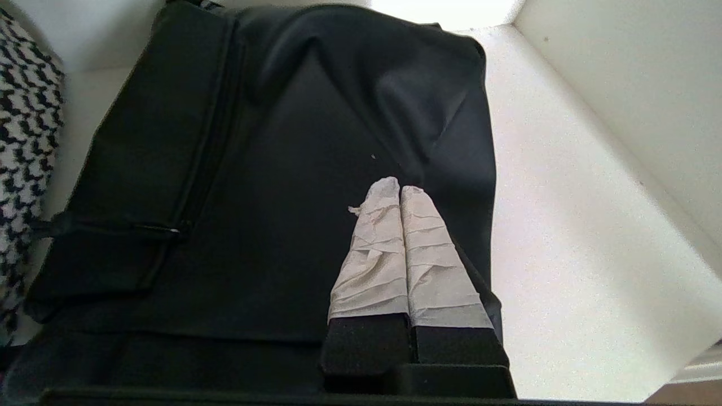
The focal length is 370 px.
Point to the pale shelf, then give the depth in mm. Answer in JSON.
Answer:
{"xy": [564, 254], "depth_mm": 403}

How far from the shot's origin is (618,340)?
361mm

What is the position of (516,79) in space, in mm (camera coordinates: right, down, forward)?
(208, -178, 511)

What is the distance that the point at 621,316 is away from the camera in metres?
0.378

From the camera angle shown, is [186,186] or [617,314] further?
[617,314]

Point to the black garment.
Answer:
(271, 186)

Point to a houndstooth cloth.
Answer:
(26, 146)

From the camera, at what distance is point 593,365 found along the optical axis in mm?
340

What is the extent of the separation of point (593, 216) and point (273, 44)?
410 mm

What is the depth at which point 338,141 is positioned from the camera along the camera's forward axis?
0.910 feet

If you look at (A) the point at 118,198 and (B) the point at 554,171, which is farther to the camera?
(B) the point at 554,171

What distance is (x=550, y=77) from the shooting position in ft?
1.689

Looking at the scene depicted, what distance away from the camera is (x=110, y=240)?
0.230m

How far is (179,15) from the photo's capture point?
31.2 centimetres

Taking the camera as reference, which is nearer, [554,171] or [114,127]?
[114,127]

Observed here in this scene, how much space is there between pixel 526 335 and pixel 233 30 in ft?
1.225

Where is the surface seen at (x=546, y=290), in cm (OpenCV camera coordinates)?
(18.3, 8.4, 37.2)

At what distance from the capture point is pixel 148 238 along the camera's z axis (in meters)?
0.232

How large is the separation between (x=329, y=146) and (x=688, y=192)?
447 millimetres

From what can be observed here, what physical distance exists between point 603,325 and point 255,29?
0.429m
